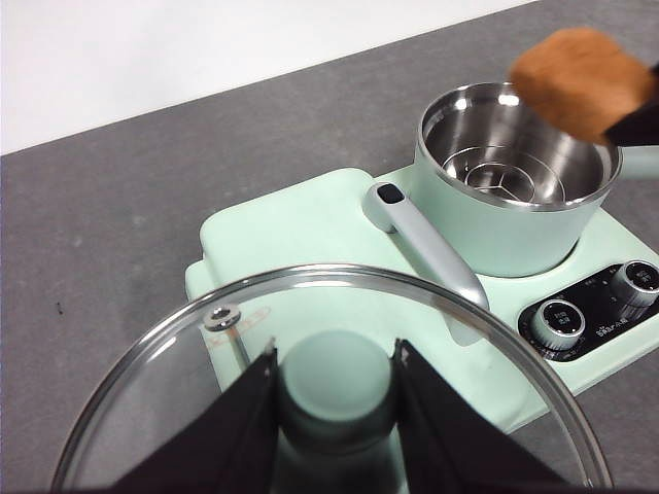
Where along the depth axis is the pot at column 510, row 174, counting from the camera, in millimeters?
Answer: 446
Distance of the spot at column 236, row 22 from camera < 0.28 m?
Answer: Nope
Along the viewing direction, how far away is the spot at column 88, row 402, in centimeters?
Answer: 15.3
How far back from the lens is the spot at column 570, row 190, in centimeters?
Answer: 40.9
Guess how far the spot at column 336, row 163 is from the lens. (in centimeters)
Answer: 57.6
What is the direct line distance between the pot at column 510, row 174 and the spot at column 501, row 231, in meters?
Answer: 0.118
